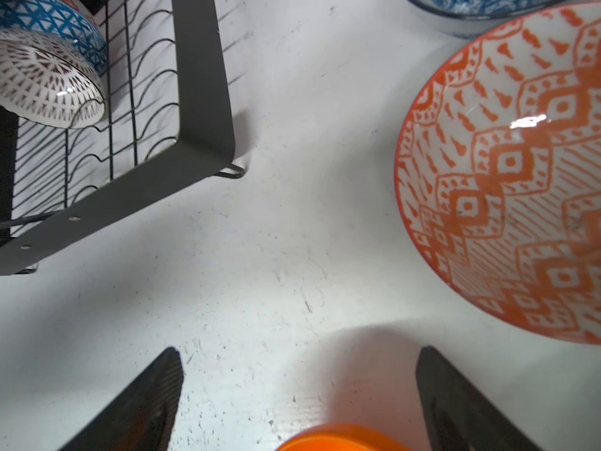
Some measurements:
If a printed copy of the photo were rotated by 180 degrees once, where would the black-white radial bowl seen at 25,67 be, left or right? right
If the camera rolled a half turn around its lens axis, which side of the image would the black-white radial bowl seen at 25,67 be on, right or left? right
